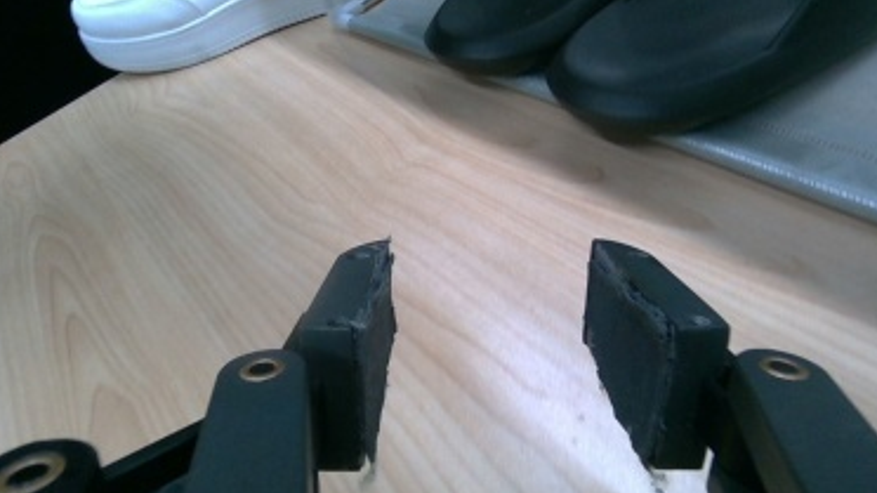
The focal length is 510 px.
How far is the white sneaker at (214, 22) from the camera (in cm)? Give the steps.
Actual size ≈ 17.5 cm
Edges: (76, 22), (295, 22)
Apparent size = 295 − 76 = 219 px
Distance = focal length × actual size ÷ apparent size = 510 × 17.5 ÷ 219 = 40.8 cm
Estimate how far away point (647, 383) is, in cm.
7.9
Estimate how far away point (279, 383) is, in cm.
6.6
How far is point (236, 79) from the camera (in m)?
0.382
